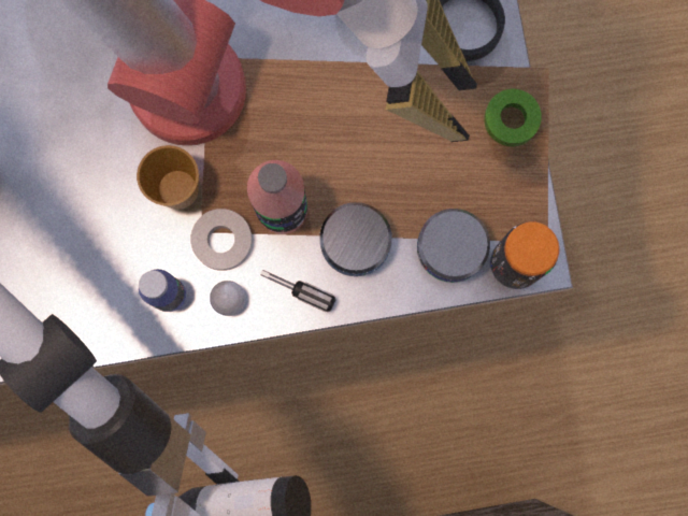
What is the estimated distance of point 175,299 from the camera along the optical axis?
132.4 centimetres

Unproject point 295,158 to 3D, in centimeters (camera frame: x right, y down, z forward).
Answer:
(-5.9, -12.0, 140.5)

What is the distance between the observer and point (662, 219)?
2100 mm

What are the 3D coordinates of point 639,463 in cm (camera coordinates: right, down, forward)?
(52.3, 36.5, 204.1)

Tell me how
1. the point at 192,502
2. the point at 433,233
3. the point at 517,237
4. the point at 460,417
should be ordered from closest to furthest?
the point at 192,502, the point at 517,237, the point at 433,233, the point at 460,417

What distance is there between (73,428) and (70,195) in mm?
505

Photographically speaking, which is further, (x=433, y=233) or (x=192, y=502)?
(x=433, y=233)

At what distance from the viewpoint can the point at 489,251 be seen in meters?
1.358

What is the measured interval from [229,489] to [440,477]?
101.4 centimetres

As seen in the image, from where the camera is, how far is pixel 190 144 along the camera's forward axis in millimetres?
1399

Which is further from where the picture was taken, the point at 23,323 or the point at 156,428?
the point at 156,428

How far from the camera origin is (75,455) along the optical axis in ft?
6.717

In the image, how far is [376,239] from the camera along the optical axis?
53.40 inches

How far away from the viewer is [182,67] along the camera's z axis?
123.2cm

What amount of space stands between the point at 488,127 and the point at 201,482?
95.0 centimetres

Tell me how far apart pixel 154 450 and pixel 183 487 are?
110.3 cm

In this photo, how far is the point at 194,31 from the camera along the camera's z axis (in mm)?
1236
